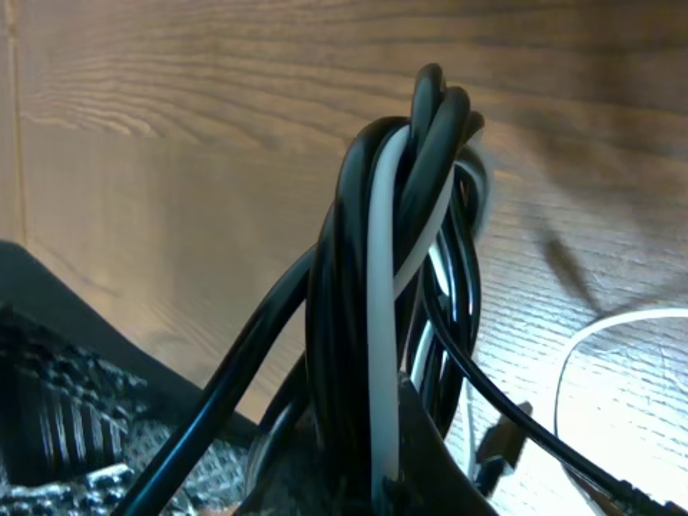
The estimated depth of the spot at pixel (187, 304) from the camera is 42.7 centimeters.
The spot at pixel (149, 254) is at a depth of 47.3 centimeters.
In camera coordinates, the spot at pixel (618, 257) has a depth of 17.7 centimeters.
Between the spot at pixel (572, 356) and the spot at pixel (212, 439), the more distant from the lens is the spot at pixel (572, 356).
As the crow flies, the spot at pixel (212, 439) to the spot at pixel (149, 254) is 44.0 centimeters.
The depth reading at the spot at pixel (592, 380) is 18.9 centimeters.
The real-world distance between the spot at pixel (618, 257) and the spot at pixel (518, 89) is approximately 8.1 centimeters.
